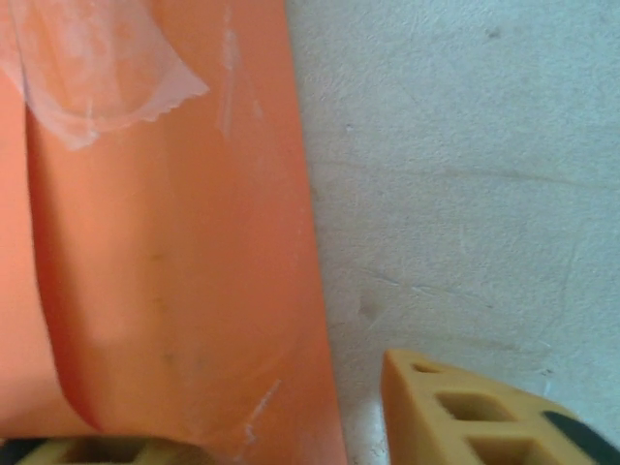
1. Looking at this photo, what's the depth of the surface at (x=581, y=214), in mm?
92 millimeters
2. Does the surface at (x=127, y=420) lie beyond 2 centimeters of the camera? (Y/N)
Y
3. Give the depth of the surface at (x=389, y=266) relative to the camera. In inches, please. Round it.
4 inches
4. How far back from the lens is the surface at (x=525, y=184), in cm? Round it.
10 centimeters
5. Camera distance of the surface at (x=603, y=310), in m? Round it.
0.09 meters
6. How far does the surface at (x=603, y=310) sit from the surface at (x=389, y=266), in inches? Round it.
2 inches
